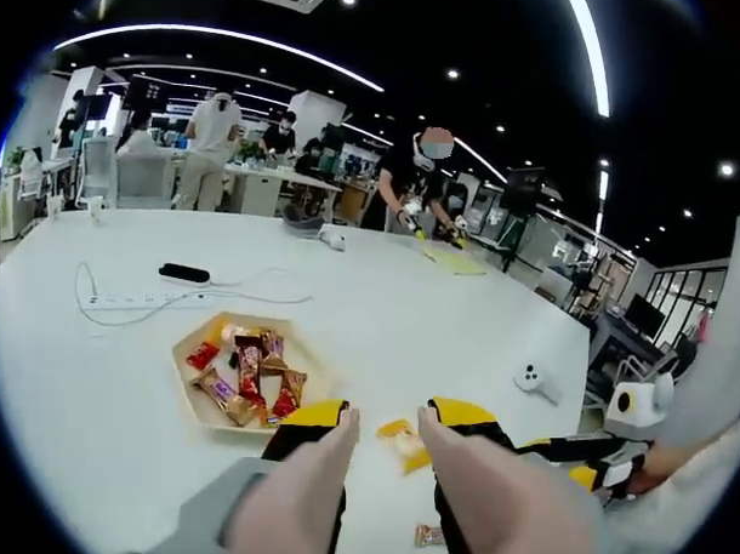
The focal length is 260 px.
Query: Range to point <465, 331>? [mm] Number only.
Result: 605
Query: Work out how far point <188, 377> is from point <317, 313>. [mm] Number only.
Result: 280
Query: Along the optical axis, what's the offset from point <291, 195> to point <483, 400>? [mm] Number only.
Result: -3201
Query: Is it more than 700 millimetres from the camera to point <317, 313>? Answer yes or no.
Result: No
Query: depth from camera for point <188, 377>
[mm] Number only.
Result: 231
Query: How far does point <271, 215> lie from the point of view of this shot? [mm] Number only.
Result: 2638
